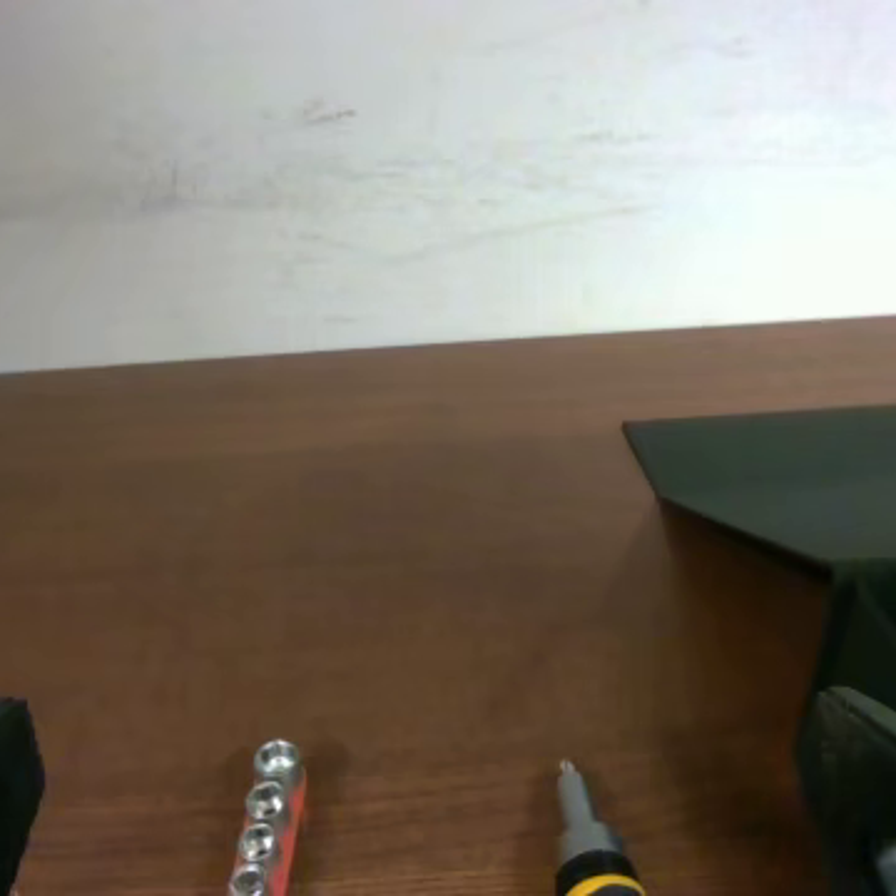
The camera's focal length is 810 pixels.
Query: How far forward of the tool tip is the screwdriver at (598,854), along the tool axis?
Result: approximately 8.9 cm
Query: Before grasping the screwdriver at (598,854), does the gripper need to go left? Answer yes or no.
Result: no
